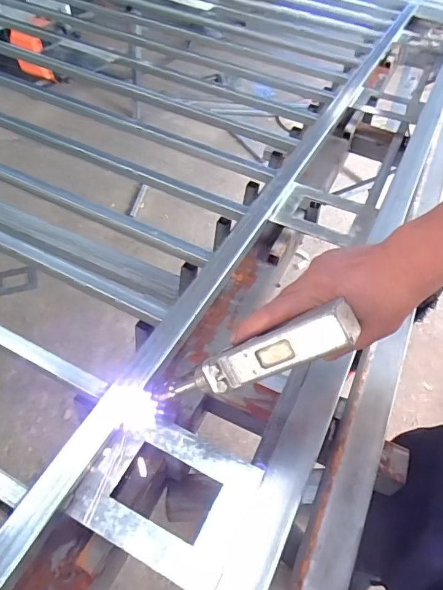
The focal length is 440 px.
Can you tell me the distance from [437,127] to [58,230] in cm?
80.6

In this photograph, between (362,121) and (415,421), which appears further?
(415,421)

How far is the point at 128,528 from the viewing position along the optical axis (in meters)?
0.388

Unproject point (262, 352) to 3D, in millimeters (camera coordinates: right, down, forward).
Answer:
(33, 48, 359)

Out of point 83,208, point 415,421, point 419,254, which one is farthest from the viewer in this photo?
point 415,421

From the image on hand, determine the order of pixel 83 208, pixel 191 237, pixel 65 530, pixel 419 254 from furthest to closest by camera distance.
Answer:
pixel 191 237, pixel 83 208, pixel 65 530, pixel 419 254

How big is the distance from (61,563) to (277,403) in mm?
271

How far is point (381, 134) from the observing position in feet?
3.342

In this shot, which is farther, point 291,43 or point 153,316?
point 291,43

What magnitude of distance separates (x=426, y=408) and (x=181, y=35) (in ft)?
4.406

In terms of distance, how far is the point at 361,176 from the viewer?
232.8 cm

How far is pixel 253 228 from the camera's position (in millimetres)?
642

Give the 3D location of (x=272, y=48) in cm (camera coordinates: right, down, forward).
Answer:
(12.9, -62.1, 110.2)

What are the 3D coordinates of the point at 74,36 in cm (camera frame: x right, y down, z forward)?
(-34.5, -60.7, 102.6)

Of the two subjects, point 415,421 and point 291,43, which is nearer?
point 291,43

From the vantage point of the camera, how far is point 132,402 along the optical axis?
459 millimetres

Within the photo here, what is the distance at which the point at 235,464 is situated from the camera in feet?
1.424

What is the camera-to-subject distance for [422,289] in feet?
1.136

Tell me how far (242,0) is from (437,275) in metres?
1.323

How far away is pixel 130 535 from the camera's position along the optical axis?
0.385 metres

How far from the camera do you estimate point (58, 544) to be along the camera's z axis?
1.379 ft

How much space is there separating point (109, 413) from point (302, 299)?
0.230 metres

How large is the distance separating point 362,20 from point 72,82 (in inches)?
35.87
